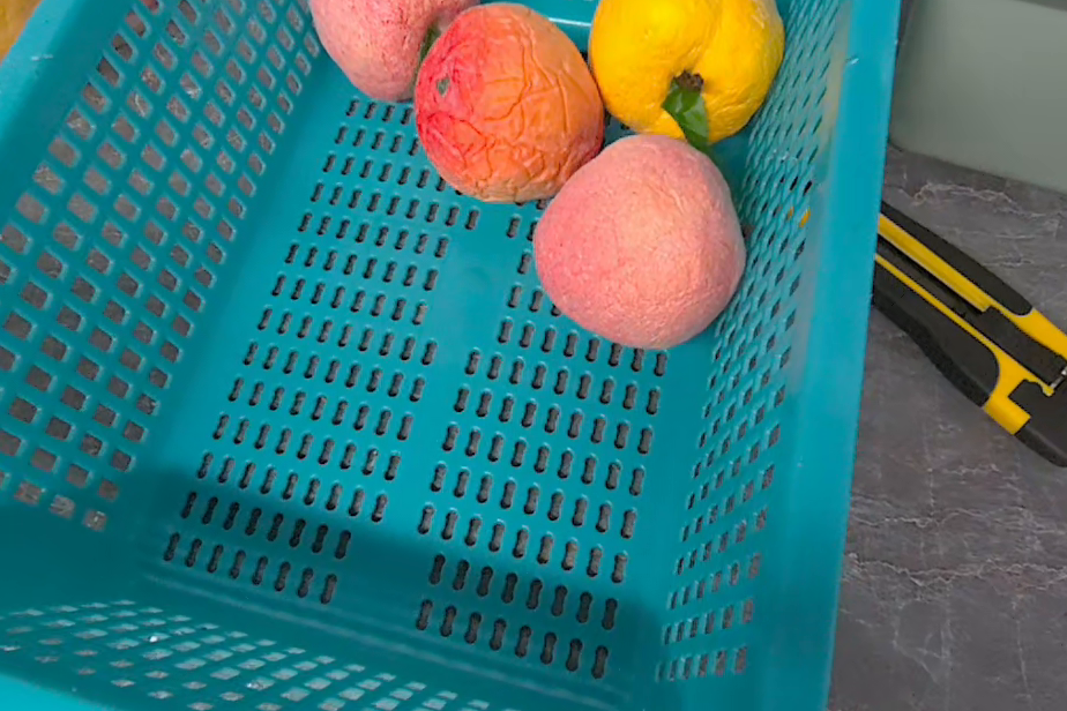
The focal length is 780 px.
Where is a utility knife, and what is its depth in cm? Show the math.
Pixel: (993, 346)
Edges: (945, 376), (1018, 292)
Span in pixels = √((1018 − 945)² + (376 − 292)²) = 111 px
Physical span ≈ 4.1 cm
Depth = focal length × physical span ÷ span in pixels = 780 × 4.1 ÷ 111 = 28.8 cm
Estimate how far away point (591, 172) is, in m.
0.26
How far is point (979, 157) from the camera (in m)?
0.31
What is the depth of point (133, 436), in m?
0.29
